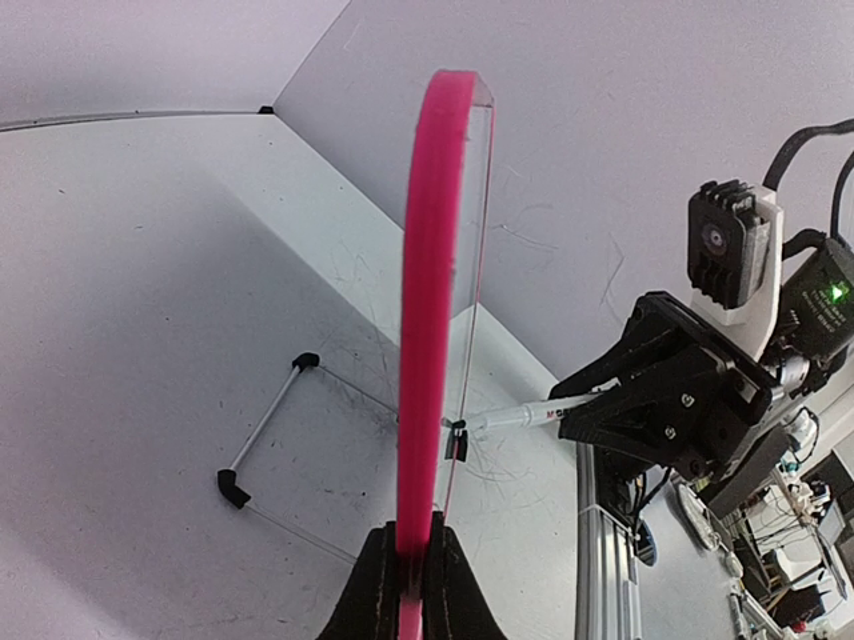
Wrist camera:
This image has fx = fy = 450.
**Question:** Is the marker @ (534, 415) leftwards compared to the claw?
**Answer:** nope

**Question:** How much reach is still needed along the approach axis to get level with the marker @ (534, 415)?
**Answer:** Still 0.087 m.

